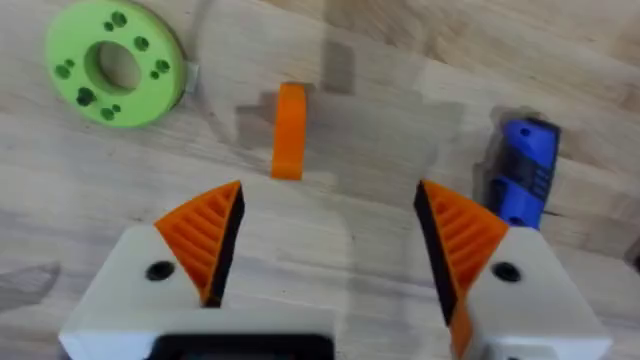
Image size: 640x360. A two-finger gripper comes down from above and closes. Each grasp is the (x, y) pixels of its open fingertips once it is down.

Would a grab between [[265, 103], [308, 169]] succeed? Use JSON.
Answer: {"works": true}

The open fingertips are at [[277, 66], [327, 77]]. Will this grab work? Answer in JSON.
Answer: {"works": false, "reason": "misses"}

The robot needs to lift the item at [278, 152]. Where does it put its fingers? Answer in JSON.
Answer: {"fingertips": [[258, 129], [319, 134]]}

